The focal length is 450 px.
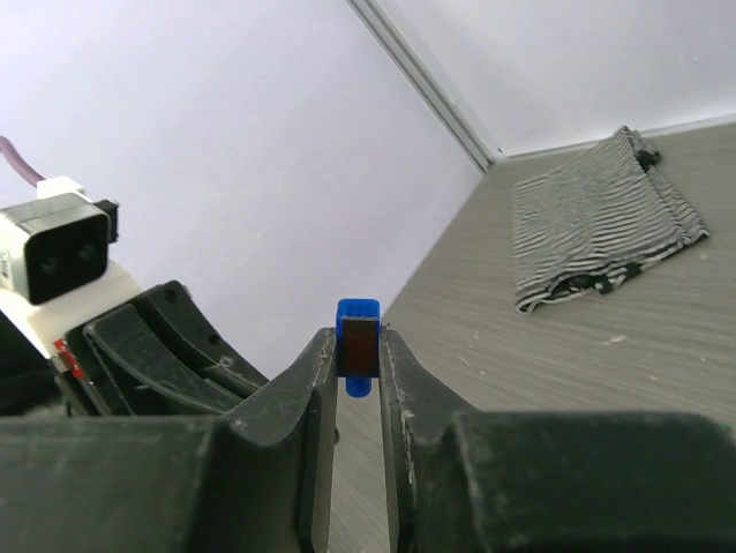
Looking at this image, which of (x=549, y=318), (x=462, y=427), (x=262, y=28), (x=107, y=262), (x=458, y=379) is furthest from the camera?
(x=262, y=28)

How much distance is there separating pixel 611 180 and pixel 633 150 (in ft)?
0.170

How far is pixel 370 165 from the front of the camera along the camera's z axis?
860mm

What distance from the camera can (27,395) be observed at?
0.797 feet

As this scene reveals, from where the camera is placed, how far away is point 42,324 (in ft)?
0.678

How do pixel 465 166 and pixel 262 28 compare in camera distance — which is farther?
pixel 465 166

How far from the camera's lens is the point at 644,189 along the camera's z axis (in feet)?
1.878

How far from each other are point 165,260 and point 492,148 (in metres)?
0.665

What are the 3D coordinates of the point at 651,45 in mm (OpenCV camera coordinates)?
(361, -294, 579)

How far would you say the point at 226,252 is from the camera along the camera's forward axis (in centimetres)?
75.4

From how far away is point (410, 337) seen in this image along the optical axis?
0.729m

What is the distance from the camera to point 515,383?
526mm

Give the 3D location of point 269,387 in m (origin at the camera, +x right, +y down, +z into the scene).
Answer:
(-0.021, 0.023, 0.094)

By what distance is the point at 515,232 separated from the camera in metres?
0.698

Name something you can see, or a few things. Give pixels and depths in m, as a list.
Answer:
- blue cap (358, 311): 0.138 m

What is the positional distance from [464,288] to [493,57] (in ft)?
1.271

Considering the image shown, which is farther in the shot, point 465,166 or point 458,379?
point 465,166

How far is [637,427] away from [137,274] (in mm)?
760
